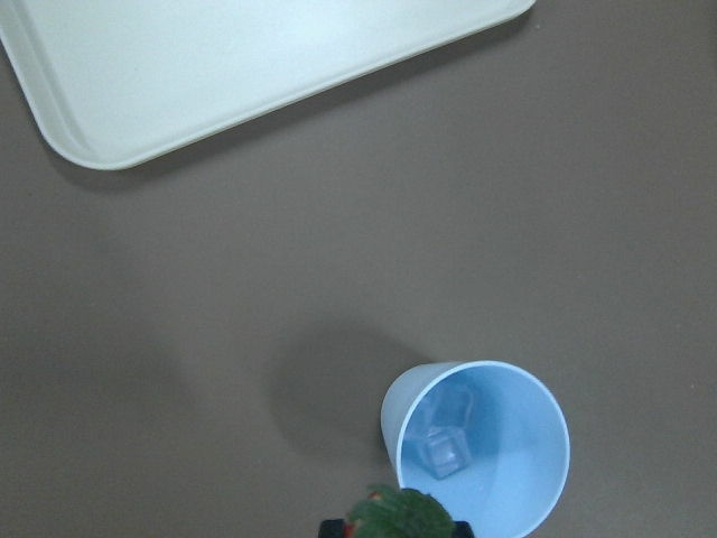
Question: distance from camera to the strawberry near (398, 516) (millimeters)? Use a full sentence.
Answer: Measured from the camera, the strawberry near (398, 516) is 138 millimeters away.

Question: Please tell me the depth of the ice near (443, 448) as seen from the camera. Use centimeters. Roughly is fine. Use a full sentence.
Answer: The z-distance from the camera to the ice near (443, 448) is 28 centimeters.

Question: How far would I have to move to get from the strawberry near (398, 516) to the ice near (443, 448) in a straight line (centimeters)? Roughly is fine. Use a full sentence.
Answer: As the crow flies, the strawberry near (398, 516) to the ice near (443, 448) is 15 centimeters.

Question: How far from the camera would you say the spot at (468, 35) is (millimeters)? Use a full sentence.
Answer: In this image, the depth of the spot at (468, 35) is roughly 319 millimeters.

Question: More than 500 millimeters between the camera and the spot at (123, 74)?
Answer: Nope

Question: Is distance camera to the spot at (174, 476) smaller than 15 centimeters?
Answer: Nope

